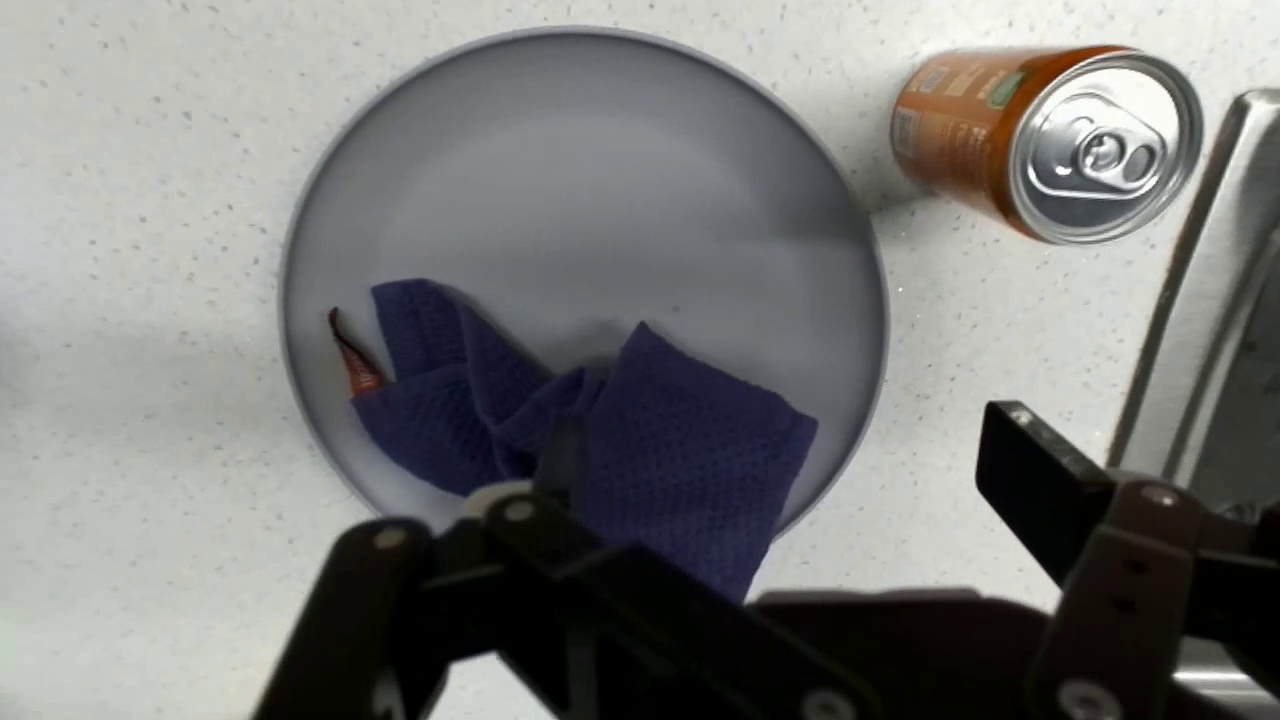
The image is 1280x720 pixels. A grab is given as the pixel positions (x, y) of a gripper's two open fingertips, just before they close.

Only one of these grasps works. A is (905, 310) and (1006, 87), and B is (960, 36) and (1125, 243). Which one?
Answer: B

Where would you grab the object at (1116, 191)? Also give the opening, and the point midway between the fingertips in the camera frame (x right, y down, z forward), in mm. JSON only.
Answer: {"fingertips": [[1001, 260], [1101, 11]], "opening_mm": 77, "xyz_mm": [125, -65, 228]}

